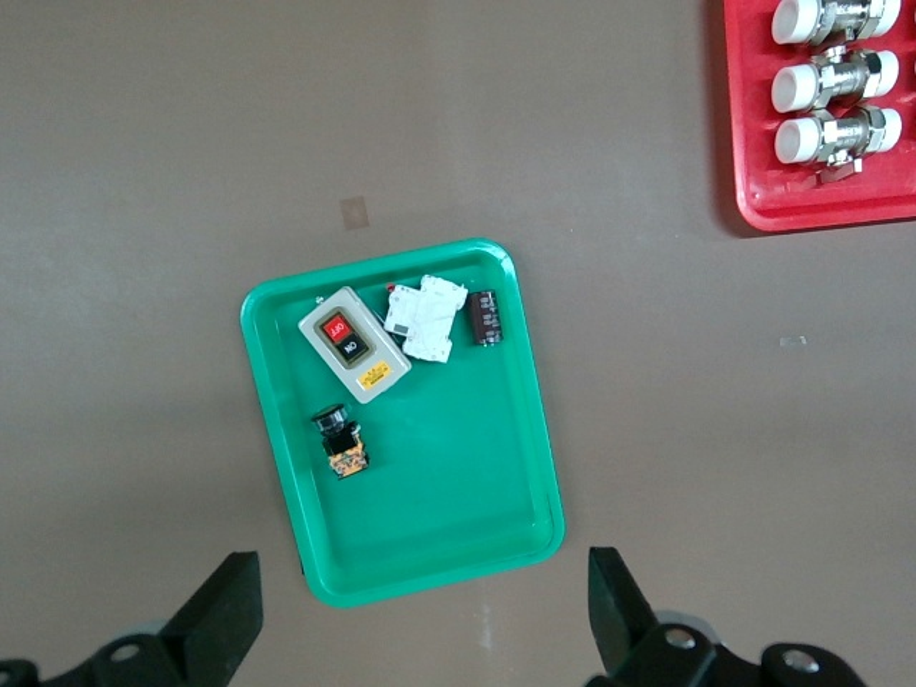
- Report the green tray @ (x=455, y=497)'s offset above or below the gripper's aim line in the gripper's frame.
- 0.126 metres down
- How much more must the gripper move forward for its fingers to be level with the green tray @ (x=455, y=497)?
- roughly 0.399 metres
